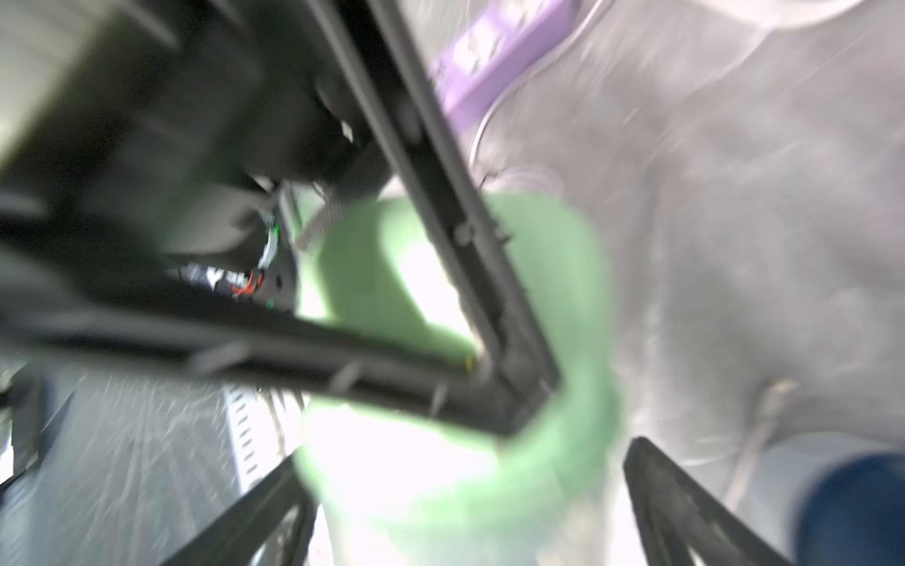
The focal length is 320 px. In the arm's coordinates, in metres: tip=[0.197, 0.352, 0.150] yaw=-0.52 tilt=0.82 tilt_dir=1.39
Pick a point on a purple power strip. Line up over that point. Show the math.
Purple power strip: pixel (497, 48)
Spot straight below the gripper: (534, 413)
Offset right in the picture ≈ -0.011 m
Offset up in the picture ≈ 0.263 m
Picture right, in the arm's axes = (cos(yaw), sin(yaw)) = (cos(-0.52), sin(-0.52)) = (0.868, -0.497)
Picture up, in the arm's axes = (-sin(yaw), cos(yaw)) = (0.497, 0.868)
Move = offset right · picture right + offset up · picture up = -0.011 · (0.868, -0.497) + 0.263 · (0.497, 0.868) = (0.121, 0.234) m
Target = tip + move = (0.197, 0.352) + (0.121, 0.234) = (0.318, 0.586) m
Distance to move = √(0.121² + 0.234²) = 0.263 m
Already lined up (within 0.02 m)? 0.263 ≥ 0.02, so no
